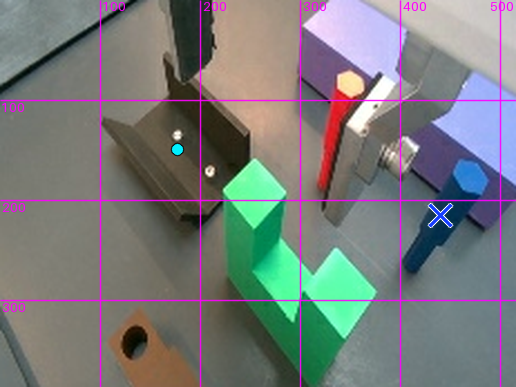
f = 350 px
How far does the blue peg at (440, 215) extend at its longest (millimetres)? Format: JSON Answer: {"value_mm": 97}
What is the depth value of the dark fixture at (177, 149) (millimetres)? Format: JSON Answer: {"value_mm": 364}
